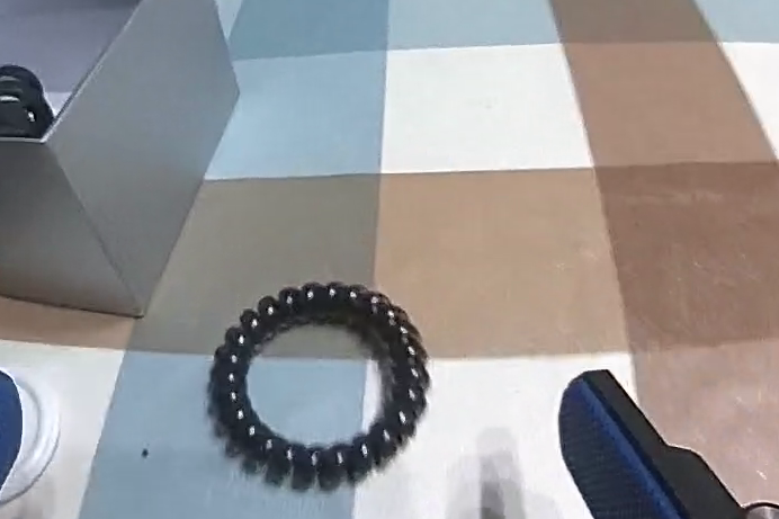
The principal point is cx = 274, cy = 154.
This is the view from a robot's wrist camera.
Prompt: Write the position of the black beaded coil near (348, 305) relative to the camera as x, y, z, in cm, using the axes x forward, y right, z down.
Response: (16.9, 1.3, 3.1)

